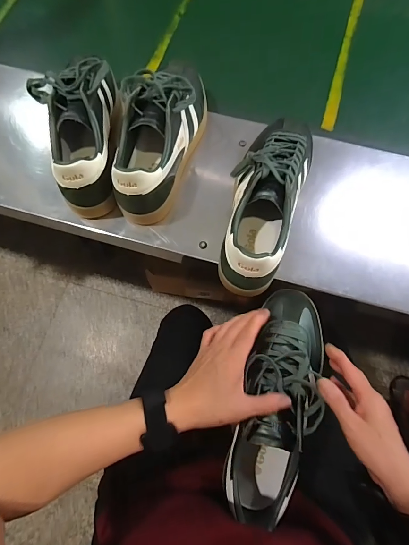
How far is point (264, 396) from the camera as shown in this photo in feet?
1.092

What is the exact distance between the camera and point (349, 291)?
1.437 feet

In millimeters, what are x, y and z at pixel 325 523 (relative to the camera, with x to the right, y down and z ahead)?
(153, 318, 394)

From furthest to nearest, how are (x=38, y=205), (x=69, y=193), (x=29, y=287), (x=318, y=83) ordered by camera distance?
1. (x=29, y=287)
2. (x=38, y=205)
3. (x=318, y=83)
4. (x=69, y=193)

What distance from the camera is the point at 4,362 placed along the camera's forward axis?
3.652ft

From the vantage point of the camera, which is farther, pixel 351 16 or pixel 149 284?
pixel 149 284

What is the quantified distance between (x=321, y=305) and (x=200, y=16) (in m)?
0.954

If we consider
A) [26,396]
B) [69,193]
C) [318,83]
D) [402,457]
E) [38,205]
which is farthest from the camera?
[26,396]

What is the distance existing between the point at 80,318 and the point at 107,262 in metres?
0.231

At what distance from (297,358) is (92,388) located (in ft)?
3.031

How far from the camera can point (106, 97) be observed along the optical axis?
1.566 feet

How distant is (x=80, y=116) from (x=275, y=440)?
1.591ft

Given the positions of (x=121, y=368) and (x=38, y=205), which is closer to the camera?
(x=38, y=205)

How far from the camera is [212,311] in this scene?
1.151 meters

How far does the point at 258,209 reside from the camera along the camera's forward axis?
44.5 cm

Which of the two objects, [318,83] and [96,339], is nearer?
[318,83]

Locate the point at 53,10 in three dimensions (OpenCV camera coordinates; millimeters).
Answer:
(-332, -578, 687)

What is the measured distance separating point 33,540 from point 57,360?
1.735 feet

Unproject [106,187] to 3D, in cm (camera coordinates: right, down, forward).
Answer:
(-13.5, -11.8, 43.0)

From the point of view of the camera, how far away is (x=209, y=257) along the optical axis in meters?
0.461

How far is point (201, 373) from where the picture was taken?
340 millimetres

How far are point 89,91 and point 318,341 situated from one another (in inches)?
18.22

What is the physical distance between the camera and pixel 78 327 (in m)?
1.155
